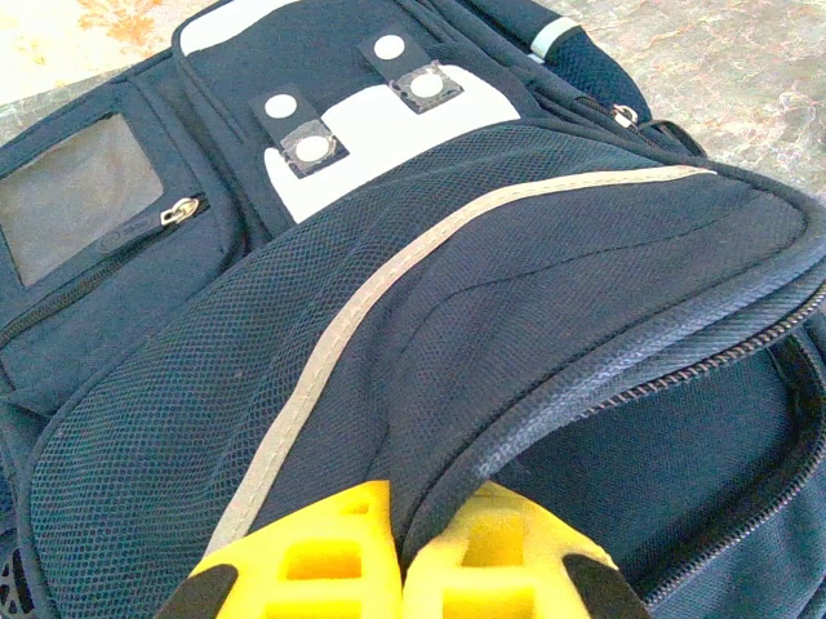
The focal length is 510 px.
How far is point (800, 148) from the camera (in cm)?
29.1
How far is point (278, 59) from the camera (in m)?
0.25
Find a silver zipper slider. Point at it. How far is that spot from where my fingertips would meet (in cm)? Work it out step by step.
Where the fingertips would meet: at (413, 498), depth ≈ 9.4 cm
Silver zipper slider: at (185, 206), depth ≈ 22.5 cm
Ahead = object depth - fingertip depth = 22.5 - 9.4 = 13.1 cm
Right of the fingertips ≈ -10.0 cm
Down from the fingertips ≈ -8.1 cm
Total distance = √(ahead² + right² + down²) = √(13.1² + (-10.0)² + (-8.1)²) = 18.4 cm
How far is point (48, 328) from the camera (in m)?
0.21
